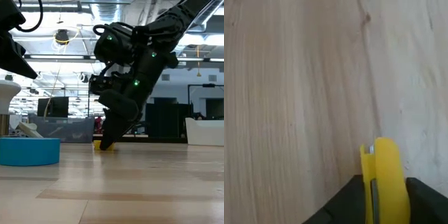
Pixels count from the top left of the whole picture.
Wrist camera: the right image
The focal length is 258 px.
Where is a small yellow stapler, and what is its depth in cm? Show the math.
Location: (385, 189)
Edges: (365, 191), (406, 188)
Apparent span = √((406 - 365)² + (191 - 188)²) = 41 px
Real span ≈ 1.5 cm
Depth = focal length · real span / apparent span = 258 · 1.5 / 41 = 9.4 cm
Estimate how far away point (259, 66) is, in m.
0.121
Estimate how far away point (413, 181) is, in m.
0.101
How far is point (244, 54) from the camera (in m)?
0.122
